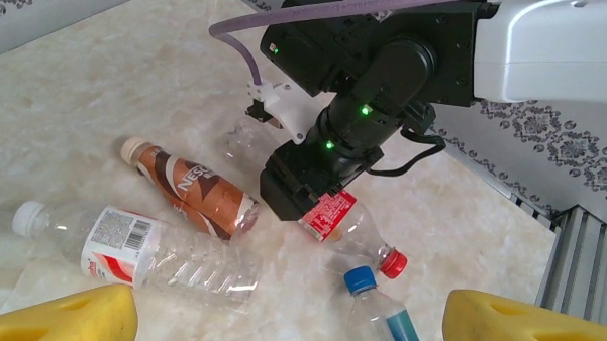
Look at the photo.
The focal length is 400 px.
If the red cap at (393,265) tows the white cap at (27,212) behind it, which way is the pair heading in the image, right or left?
Answer:
Right
To bring the red cap at (393,265) toward the white cap at (27,212), should the gripper drag it leftward in the image?
Answer:
Yes
